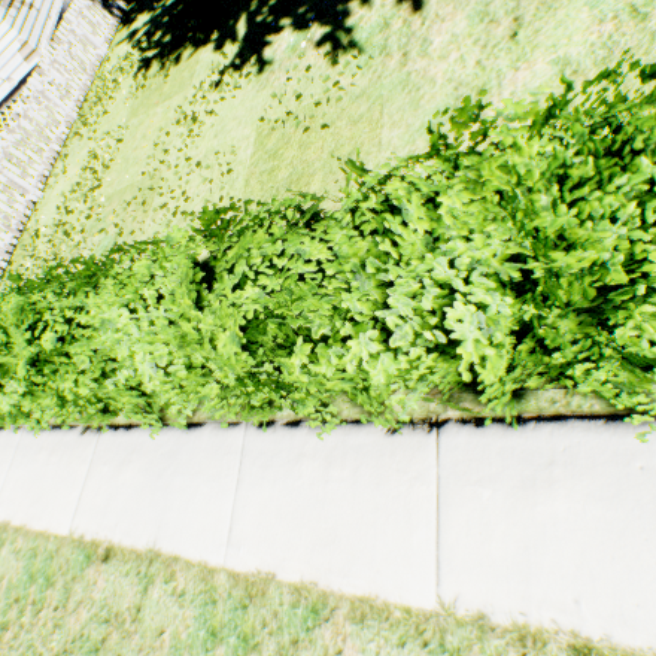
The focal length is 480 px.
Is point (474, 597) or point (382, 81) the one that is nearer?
point (474, 597)

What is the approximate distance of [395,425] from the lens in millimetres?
3415

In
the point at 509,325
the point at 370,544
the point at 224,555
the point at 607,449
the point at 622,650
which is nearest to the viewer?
the point at 509,325

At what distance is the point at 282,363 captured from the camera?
3.17 meters

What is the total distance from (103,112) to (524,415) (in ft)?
35.9

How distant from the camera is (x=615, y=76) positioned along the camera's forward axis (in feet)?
6.89

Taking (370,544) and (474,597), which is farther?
(370,544)

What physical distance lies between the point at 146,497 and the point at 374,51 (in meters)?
5.89

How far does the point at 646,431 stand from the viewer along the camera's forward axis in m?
2.90

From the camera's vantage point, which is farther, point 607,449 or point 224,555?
point 224,555

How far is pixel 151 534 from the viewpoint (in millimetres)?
4499

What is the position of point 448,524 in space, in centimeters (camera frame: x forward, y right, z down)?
(330, 76, 126)

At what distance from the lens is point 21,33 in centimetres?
1184

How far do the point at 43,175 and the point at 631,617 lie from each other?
41.9 feet

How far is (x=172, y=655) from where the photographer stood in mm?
3896

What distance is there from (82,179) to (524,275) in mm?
9717

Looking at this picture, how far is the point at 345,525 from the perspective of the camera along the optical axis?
11.9 ft

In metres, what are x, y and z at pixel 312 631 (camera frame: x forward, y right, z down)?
(3.44, -0.13, 2.07)

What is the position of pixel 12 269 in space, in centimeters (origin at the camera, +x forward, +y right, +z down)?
(930, -659, -124)

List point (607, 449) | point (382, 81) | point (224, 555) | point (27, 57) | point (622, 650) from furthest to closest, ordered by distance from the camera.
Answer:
1. point (27, 57)
2. point (382, 81)
3. point (224, 555)
4. point (607, 449)
5. point (622, 650)

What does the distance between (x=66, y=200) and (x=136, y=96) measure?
270cm

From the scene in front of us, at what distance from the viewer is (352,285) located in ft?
7.84

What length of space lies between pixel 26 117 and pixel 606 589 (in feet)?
41.6
